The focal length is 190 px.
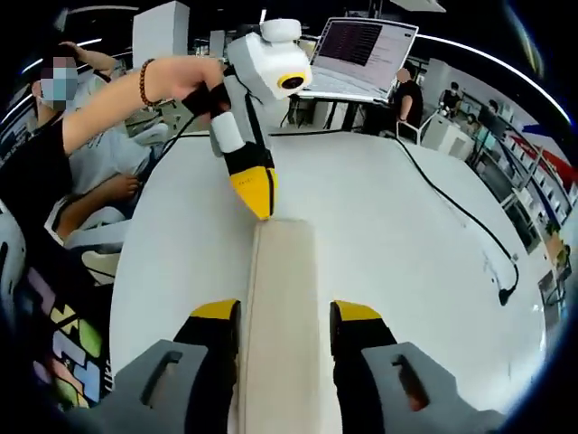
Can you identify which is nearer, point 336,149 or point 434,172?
point 336,149

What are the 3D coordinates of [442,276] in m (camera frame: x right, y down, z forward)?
(0.223, 0.085, 0.195)

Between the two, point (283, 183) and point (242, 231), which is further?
point (283, 183)

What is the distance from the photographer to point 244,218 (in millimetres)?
224

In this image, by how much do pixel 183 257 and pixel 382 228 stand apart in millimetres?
252

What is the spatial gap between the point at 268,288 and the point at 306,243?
0.181 ft

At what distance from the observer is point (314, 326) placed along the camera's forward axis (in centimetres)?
12.7

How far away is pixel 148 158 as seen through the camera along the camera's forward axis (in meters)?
0.57

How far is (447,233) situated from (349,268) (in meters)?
0.23

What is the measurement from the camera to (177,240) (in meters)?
0.19

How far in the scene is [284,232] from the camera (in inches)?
7.11

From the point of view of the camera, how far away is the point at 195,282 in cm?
16.4

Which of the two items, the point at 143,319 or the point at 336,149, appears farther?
the point at 336,149

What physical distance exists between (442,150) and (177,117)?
3.99 m

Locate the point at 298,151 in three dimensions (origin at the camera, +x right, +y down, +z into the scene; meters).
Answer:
(0.022, -0.123, 0.343)

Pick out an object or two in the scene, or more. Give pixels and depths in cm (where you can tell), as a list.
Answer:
- laptop [366,54]
- cream fabric cutlery case [282,271]: 15.5 cm
- white table [406,298]: 17.3 cm
- person [90,172]
- black cable [452,203]

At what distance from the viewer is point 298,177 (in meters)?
0.29

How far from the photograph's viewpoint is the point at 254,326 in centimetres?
12.2
